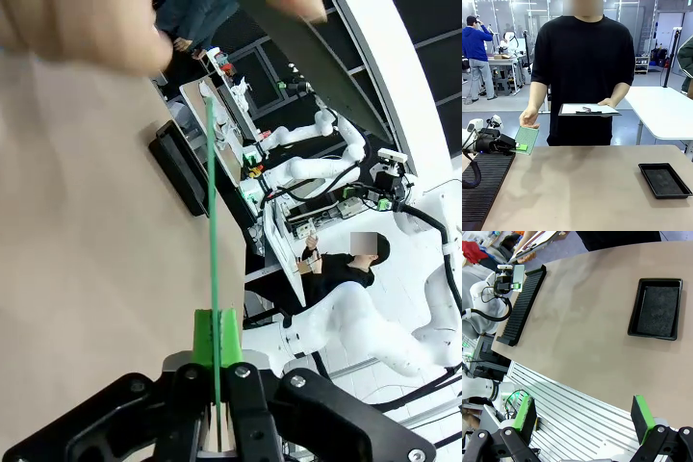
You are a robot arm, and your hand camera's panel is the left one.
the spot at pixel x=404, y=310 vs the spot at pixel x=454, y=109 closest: spot at pixel x=404, y=310
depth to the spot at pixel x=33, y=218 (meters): 0.29
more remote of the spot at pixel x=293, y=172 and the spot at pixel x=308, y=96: spot at pixel x=308, y=96
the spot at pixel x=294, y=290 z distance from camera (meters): 2.15
